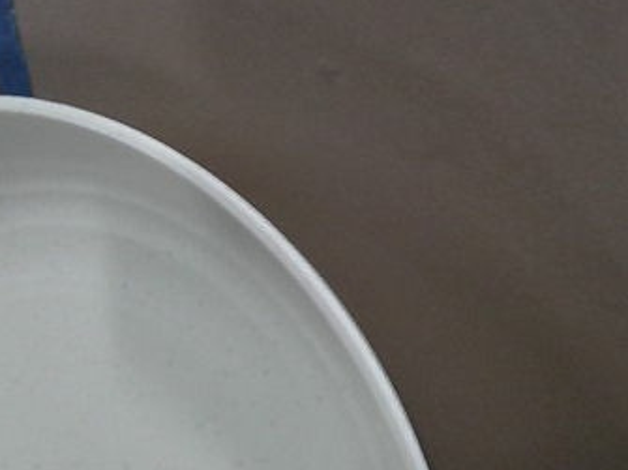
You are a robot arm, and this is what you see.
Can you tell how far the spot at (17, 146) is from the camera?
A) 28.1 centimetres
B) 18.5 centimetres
B
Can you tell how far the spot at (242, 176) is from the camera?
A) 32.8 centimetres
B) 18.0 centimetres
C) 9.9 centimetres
B
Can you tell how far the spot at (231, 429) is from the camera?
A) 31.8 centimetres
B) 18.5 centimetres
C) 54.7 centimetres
B
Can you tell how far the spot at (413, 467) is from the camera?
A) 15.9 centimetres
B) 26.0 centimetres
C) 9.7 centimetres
A
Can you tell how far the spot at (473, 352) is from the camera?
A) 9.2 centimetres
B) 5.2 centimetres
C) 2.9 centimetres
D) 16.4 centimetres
D
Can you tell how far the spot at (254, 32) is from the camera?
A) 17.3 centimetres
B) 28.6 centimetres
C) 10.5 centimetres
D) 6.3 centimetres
A
